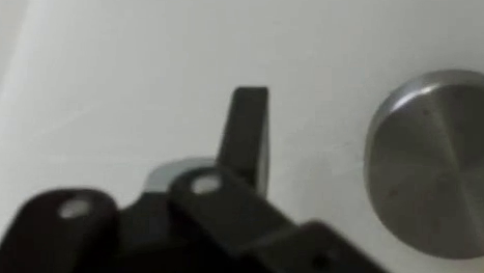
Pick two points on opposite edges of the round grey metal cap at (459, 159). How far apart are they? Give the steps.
Actual size ≈ 4.6 cm
Opposite edges: (459, 70), (459, 260)
Size in pixels = 260 − 70 = 190 px
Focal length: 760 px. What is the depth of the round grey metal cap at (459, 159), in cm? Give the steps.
Distance from the camera = focal length × actual size ÷ size in pixels = 760 × 4.6 ÷ 190 = 18.4 cm
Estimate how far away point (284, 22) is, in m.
0.188
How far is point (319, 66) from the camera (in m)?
0.190
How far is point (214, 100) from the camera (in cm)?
19.4
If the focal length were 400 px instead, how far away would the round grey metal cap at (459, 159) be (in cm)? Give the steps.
Distance from the camera = focal length × actual size ÷ size in pixels = 400 × 4.6 ÷ 190 = 9.7 cm
